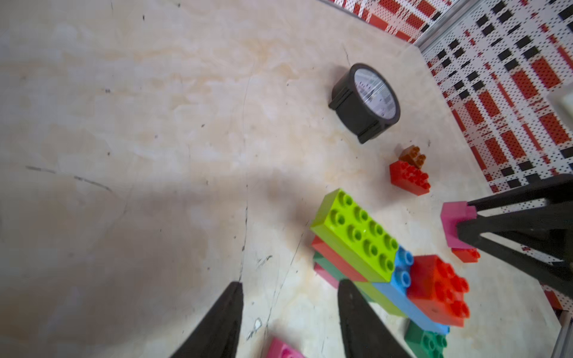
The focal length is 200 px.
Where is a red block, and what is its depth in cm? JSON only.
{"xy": [436, 290], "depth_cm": 13.6}
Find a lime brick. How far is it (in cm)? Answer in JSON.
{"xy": [345, 226], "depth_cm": 13.9}
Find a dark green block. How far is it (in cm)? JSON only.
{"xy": [426, 343], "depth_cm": 20.9}
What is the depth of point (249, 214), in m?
0.191
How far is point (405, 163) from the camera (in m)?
0.306
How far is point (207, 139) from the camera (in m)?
0.197
